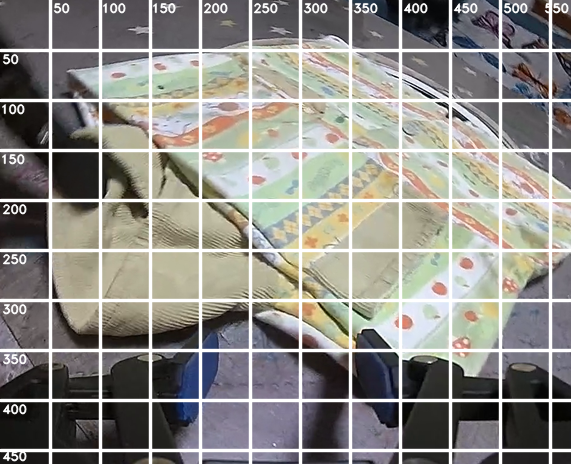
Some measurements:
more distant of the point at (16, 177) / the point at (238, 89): the point at (238, 89)
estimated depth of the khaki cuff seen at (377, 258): 8.9 inches
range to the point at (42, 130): 5.4 inches
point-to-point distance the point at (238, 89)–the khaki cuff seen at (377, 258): 6.1 inches
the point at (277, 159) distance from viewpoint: 9.8 inches
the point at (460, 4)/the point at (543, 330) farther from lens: the point at (460, 4)
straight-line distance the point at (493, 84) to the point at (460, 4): 58.4 inches
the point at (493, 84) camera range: 23.2 inches
